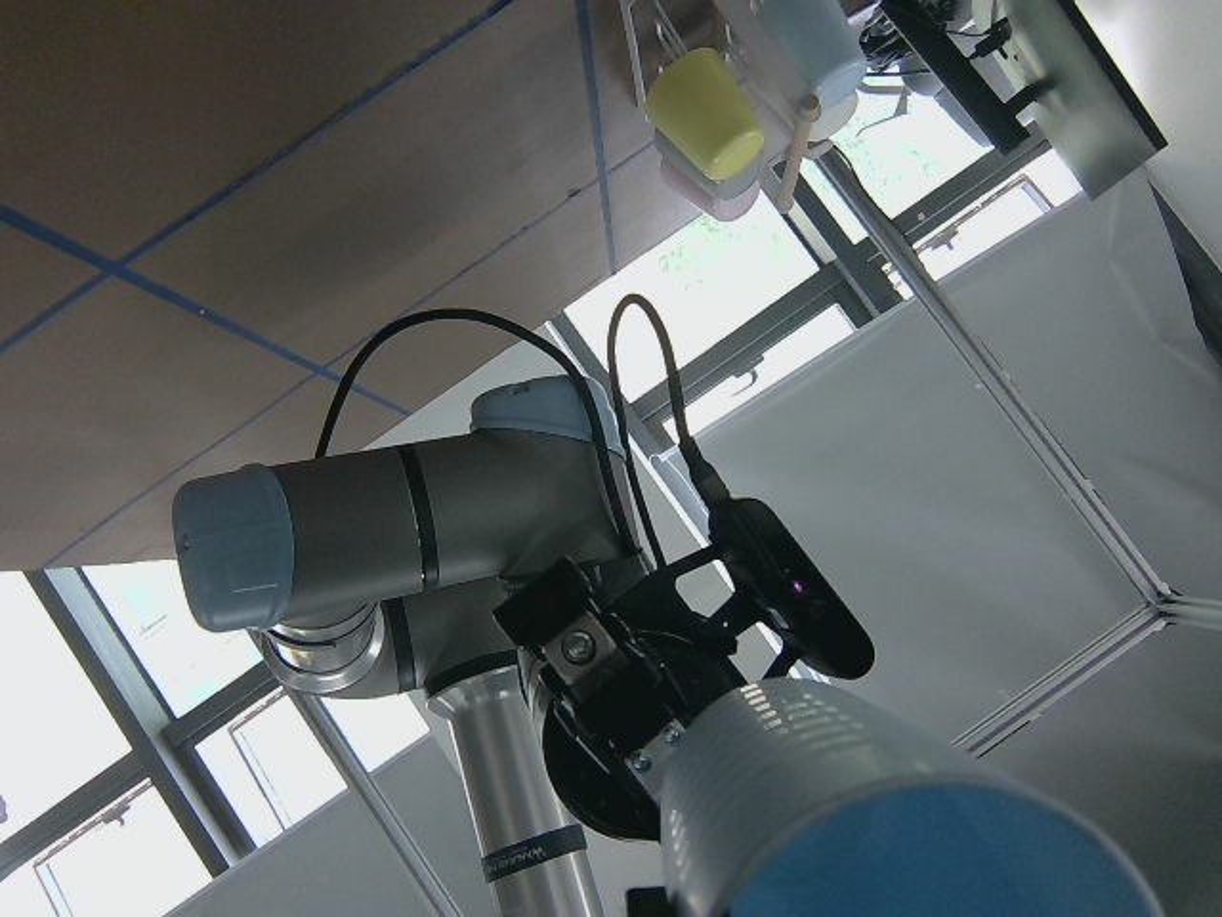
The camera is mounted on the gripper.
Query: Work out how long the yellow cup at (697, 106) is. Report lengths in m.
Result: Roughly 0.101 metres.
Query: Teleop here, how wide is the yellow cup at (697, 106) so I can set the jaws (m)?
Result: Roughly 0.069 metres.
